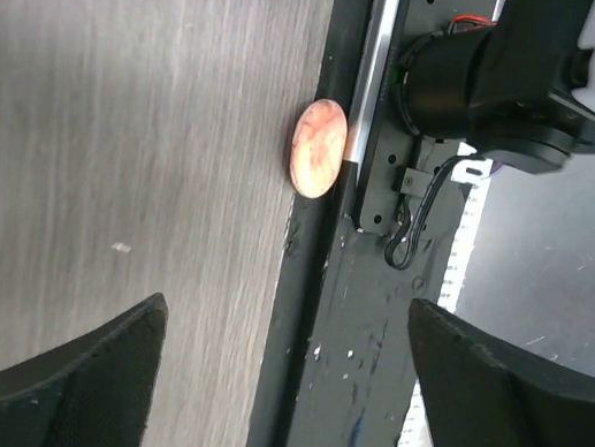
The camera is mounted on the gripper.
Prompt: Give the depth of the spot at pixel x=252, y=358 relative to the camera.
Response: 11.5 inches

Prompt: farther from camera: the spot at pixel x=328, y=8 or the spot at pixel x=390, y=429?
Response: the spot at pixel x=390, y=429

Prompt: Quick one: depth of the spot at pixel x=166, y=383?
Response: 10.6 inches

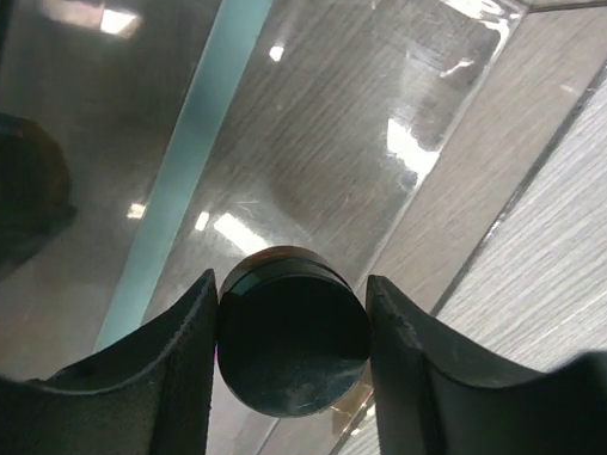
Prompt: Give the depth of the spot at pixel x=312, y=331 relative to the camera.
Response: 4.9 inches

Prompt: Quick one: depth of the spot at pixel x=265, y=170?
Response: 8.2 inches

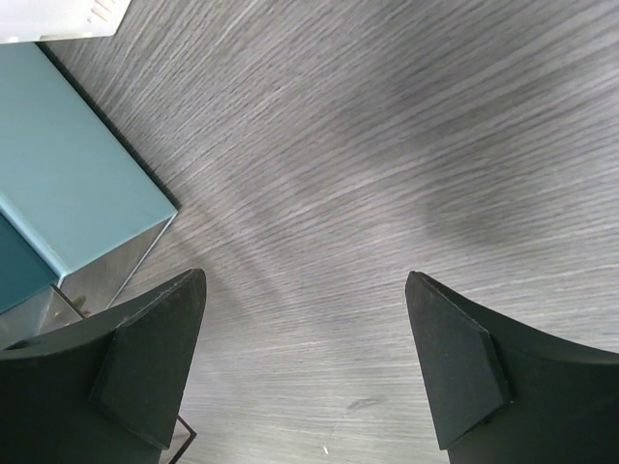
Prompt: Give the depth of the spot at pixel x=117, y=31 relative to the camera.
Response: 8.0 inches

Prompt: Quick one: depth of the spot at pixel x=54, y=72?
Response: 9.2 inches

